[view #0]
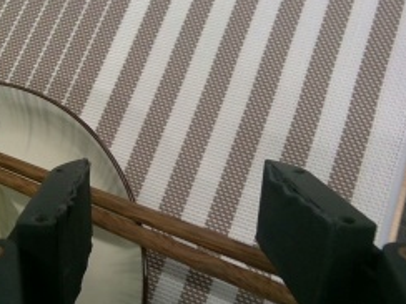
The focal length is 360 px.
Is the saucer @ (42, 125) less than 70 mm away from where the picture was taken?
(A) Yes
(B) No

B

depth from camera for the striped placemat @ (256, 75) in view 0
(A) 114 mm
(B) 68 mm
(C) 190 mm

C

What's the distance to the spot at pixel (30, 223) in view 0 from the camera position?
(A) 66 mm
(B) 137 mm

A

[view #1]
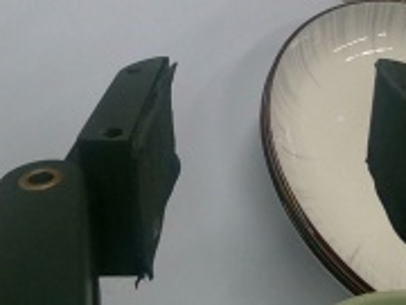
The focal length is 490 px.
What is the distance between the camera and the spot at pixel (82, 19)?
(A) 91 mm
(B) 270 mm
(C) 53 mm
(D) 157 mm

B

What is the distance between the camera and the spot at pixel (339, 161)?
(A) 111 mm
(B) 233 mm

B

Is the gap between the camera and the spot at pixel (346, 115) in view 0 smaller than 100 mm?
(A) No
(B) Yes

A

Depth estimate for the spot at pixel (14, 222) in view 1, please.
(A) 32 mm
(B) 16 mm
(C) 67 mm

C

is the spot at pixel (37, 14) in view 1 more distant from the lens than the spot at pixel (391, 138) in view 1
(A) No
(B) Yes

B

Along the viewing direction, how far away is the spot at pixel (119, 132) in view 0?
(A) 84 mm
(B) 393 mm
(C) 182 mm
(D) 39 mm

C

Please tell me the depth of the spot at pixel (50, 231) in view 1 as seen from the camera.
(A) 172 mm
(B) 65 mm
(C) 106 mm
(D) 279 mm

B

